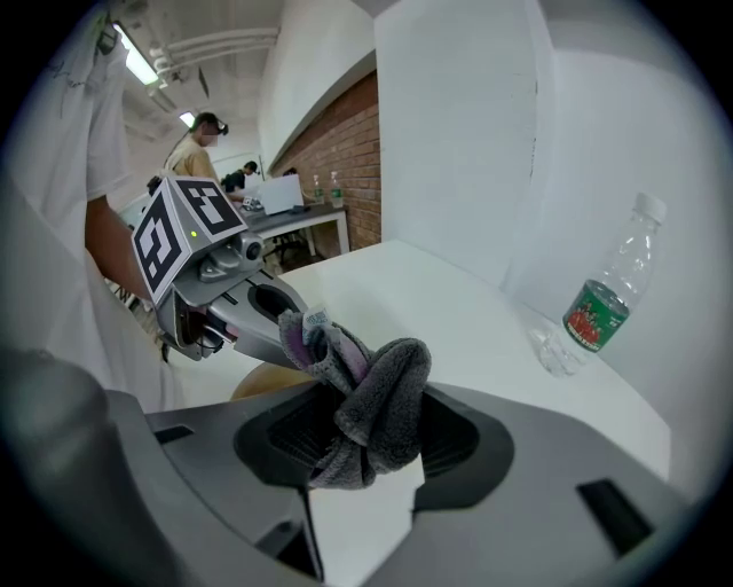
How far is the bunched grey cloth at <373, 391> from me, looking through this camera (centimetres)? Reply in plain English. That's 8.2 cm.
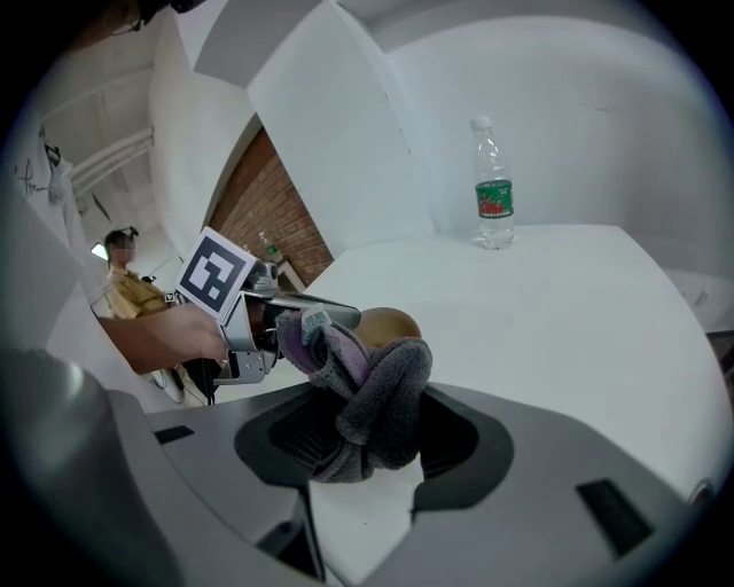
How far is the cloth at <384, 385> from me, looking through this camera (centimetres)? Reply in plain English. That's 8.2 cm.
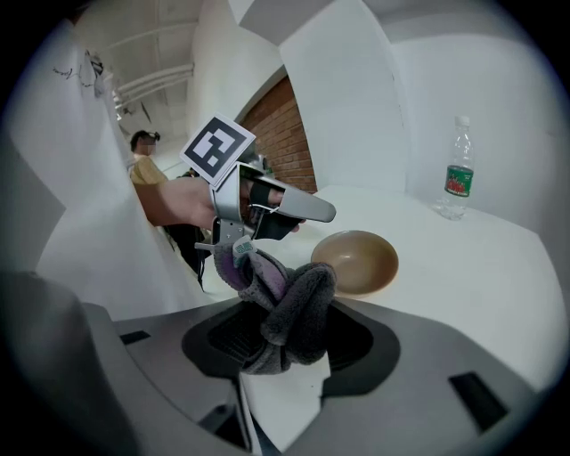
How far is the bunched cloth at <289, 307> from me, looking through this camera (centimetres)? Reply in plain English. That's 8.2 cm.
